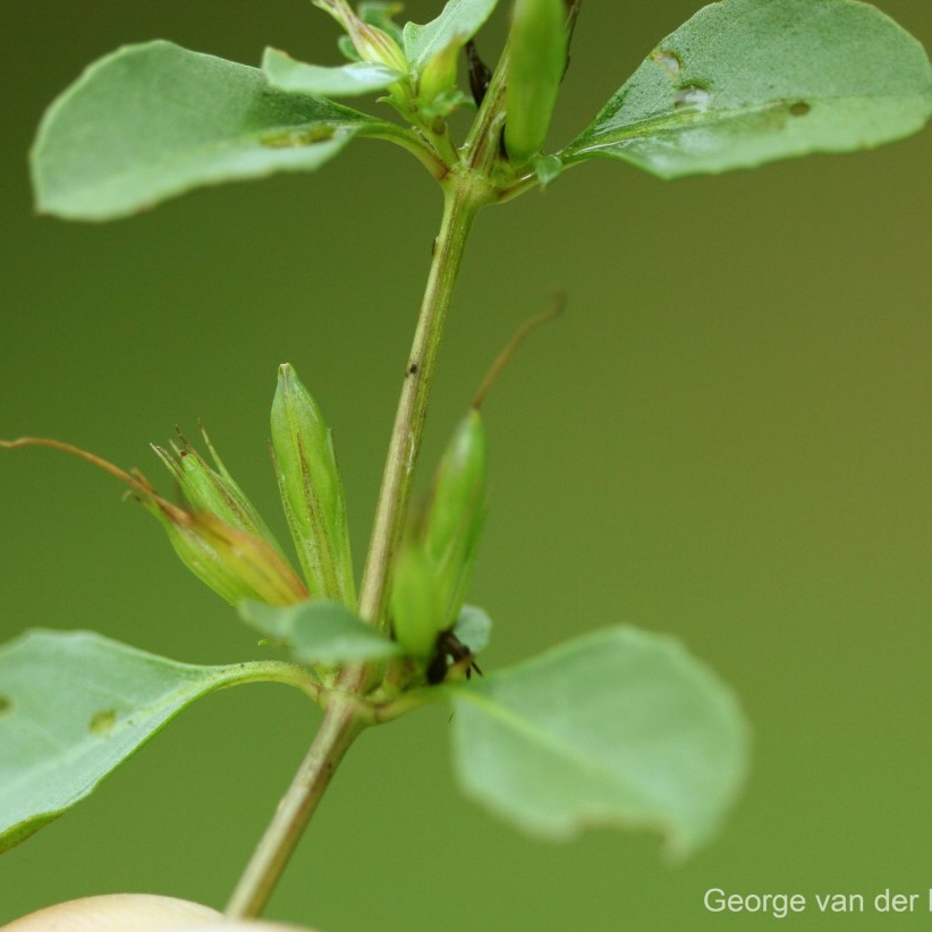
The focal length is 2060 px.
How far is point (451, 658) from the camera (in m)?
0.101
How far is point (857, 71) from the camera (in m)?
0.103
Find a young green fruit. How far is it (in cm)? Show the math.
Pixel: (441, 544)
Edge pixels: (411, 653), (479, 411)
Span in the image = √((479 − 411)² + (653 − 411)²) = 251 px
True span ≈ 1.2 cm
Depth = focal length × true span ÷ span in the image = 2060 × 1.2 ÷ 251 = 9.8 cm
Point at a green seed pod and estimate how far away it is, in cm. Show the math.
Pixel: (310, 489)
Edge pixels: (282, 366), (337, 600)
Span in the image = √((337 − 282)² + (600 − 366)²) = 240 px
True span ≈ 1.3 cm
Depth = focal length × true span ÷ span in the image = 2060 × 1.3 ÷ 240 = 11.2 cm
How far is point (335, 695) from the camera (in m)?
0.102
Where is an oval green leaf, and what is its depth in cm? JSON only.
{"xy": [33, 740], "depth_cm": 10.2}
